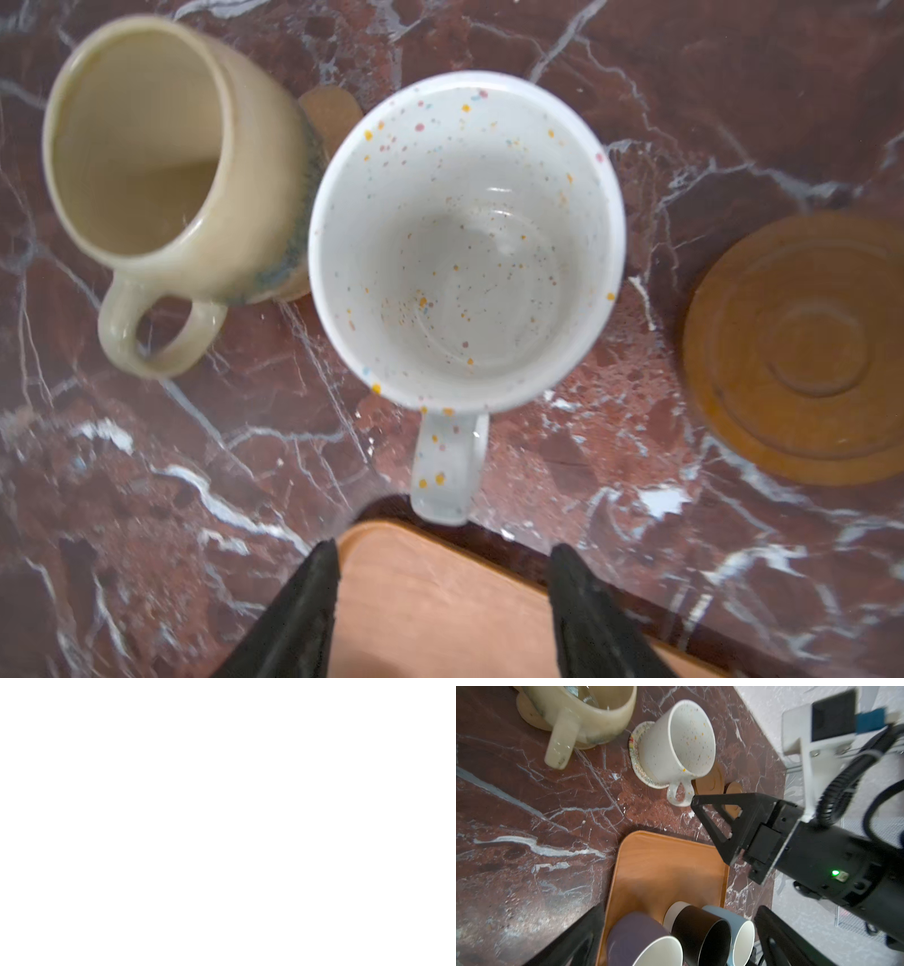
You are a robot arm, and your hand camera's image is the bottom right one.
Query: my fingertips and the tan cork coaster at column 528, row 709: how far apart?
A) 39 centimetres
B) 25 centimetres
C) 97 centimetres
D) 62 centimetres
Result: B) 25 centimetres
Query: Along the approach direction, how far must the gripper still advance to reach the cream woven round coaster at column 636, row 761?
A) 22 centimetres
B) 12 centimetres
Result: A) 22 centimetres
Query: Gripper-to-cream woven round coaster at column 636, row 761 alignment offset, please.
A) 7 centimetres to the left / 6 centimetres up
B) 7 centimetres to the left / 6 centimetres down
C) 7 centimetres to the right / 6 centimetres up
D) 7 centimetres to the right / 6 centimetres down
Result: A) 7 centimetres to the left / 6 centimetres up
